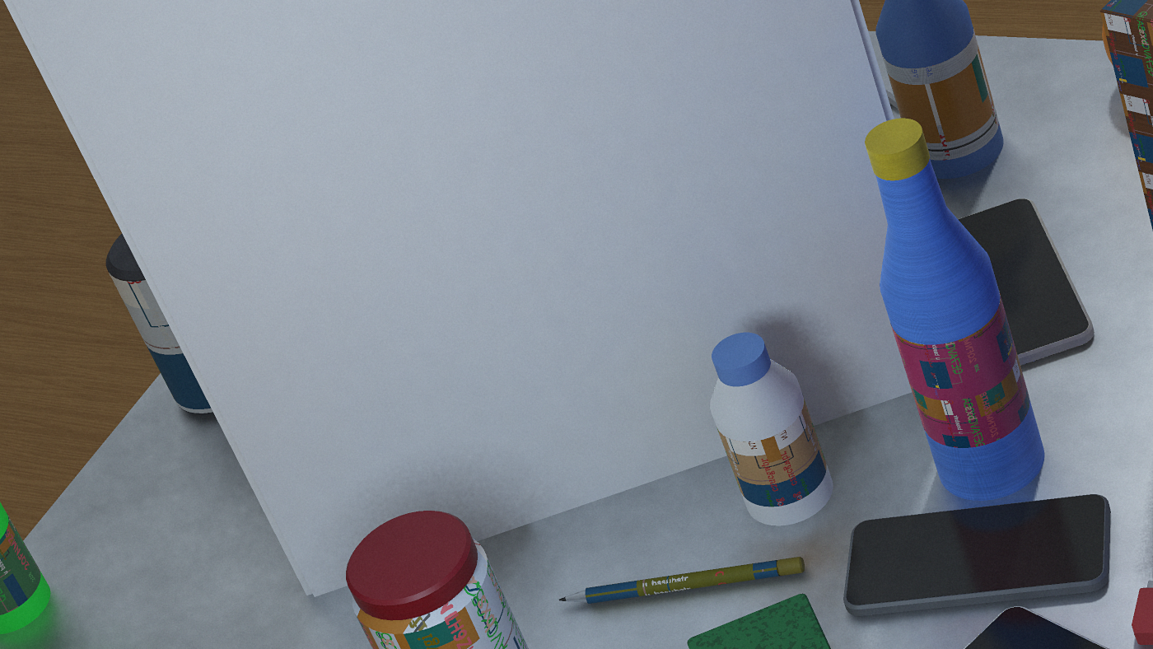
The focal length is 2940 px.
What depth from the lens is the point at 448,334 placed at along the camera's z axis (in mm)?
1631

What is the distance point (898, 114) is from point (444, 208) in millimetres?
446

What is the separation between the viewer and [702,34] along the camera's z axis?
60.76 inches

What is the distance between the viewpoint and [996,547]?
157.2 centimetres

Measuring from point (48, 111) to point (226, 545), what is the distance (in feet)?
7.235

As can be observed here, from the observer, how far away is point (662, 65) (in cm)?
155.1

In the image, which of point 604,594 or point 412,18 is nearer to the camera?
point 412,18

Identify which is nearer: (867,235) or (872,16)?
(867,235)

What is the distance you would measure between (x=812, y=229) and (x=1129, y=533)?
240mm

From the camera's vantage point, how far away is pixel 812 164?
5.253ft

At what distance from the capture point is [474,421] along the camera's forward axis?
5.476 feet

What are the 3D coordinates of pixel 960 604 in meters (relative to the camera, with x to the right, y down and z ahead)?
(0.203, 0.148, 1.556)

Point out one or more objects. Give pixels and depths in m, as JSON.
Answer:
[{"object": "bottle", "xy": [950, 328], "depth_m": 1.539}, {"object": "phone", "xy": [978, 555], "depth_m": 1.572}]

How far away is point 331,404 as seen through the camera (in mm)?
1648

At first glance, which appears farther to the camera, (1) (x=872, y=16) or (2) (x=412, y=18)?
(1) (x=872, y=16)

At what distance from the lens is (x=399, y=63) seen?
152.7 cm

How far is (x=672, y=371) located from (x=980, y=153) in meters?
0.294

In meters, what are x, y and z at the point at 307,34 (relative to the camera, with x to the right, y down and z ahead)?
(-0.138, -0.149, 1.509)
